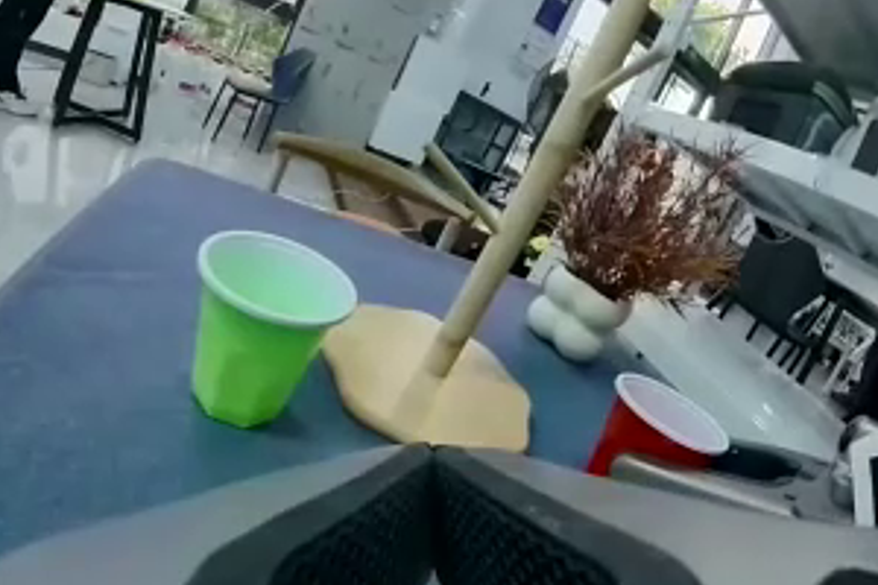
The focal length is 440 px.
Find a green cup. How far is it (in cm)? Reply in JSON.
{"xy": [267, 329], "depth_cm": 17.0}
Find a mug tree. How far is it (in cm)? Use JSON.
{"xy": [560, 153], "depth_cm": 25.2}
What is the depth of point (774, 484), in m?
0.165
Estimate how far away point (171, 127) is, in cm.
268.5
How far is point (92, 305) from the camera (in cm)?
21.2
